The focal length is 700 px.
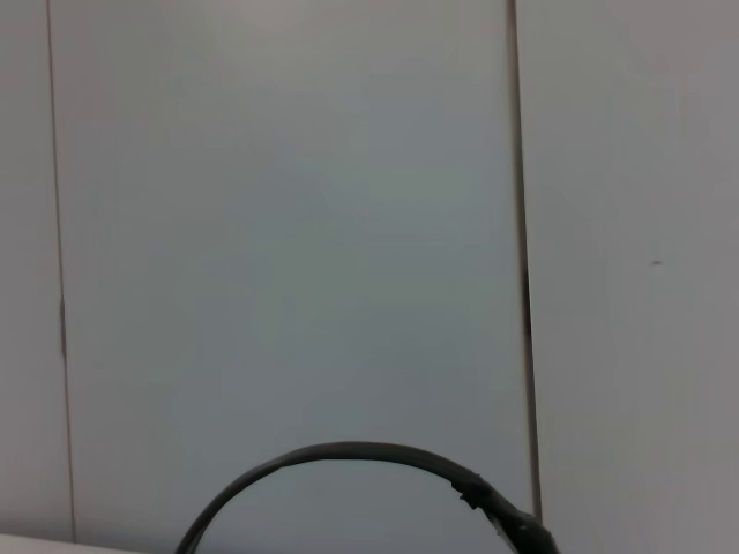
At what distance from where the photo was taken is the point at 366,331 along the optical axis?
486 mm

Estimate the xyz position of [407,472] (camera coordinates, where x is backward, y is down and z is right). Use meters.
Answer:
(-0.474, 0.131, 0.020)

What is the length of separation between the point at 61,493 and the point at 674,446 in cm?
49.1

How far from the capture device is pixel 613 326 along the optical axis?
419mm

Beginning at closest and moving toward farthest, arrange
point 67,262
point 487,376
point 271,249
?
point 487,376 → point 271,249 → point 67,262

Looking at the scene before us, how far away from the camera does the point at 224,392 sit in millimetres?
540

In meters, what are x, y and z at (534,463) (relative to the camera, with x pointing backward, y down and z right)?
(-0.438, 0.115, 0.098)

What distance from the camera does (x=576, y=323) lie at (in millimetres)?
427

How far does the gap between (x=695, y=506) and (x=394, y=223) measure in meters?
0.250

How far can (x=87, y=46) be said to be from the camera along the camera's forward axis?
584mm

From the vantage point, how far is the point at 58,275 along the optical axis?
60.1 centimetres

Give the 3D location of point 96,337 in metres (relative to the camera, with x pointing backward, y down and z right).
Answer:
(-0.587, 0.049, -0.234)

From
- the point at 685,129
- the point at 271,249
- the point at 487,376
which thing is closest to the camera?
the point at 685,129

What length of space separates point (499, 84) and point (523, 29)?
0.036m

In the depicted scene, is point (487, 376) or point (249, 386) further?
point (249, 386)

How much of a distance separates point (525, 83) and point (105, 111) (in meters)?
0.345

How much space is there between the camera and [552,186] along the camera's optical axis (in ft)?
1.418

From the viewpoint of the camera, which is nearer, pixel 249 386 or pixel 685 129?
pixel 685 129

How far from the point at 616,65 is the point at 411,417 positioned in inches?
10.07

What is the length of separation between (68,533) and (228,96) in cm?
39.3

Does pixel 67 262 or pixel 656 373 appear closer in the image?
pixel 656 373

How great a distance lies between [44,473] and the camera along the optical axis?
2.002 feet

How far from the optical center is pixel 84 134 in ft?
1.924
